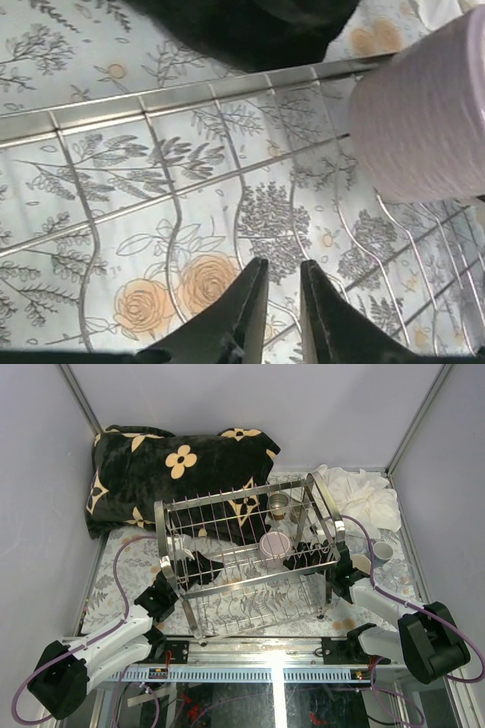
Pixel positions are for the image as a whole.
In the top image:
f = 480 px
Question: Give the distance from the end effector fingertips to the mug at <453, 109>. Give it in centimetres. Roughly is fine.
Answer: The mug at <453, 109> is 14 centimetres away.

